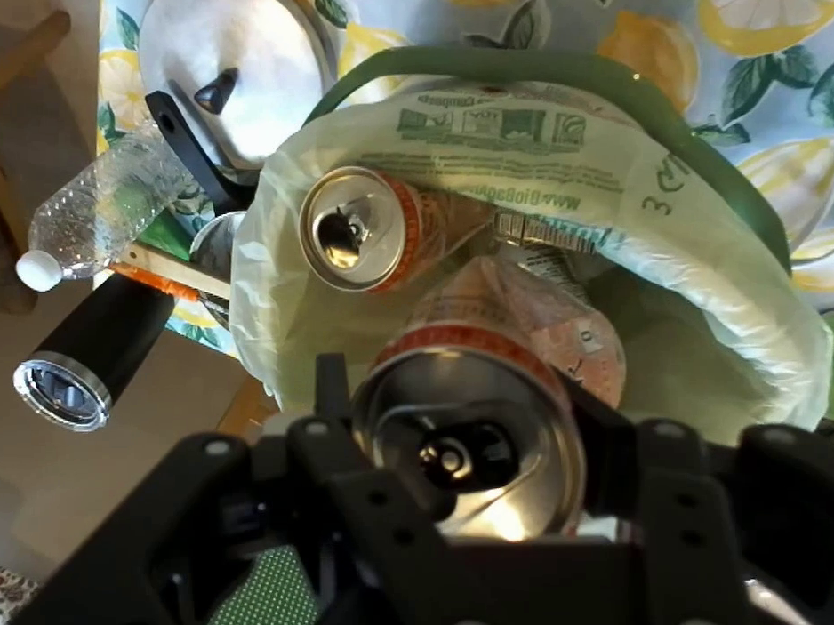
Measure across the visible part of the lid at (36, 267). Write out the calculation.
Actual size: about 2.9 cm
Opposite edges: (23, 254), (54, 286)
Size in pixels = sqrt((54 - 23)^2 + (286 - 254)^2) = 45 px
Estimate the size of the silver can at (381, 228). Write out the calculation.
Actual size: about 6.6 cm
Opposite edges: (300, 228), (444, 228)
Size in pixels = 444 - 300 = 144 px
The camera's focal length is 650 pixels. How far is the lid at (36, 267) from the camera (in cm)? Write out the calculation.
Depth = focal length * actual size / size in pixels = 650 * 2.9 / 45 = 41.9 cm
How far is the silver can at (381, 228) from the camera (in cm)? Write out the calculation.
Depth = focal length * actual size / size in pixels = 650 * 6.6 / 144 = 29.8 cm
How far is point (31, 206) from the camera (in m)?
1.769
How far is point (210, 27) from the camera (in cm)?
47.3
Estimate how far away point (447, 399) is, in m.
0.141
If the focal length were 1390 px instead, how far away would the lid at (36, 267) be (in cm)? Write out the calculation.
Depth = focal length * actual size / size in pixels = 1390 * 2.9 / 45 = 89.6 cm
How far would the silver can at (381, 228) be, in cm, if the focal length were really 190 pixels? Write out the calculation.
Depth = focal length * actual size / size in pixels = 190 * 6.6 / 144 = 8.7 cm
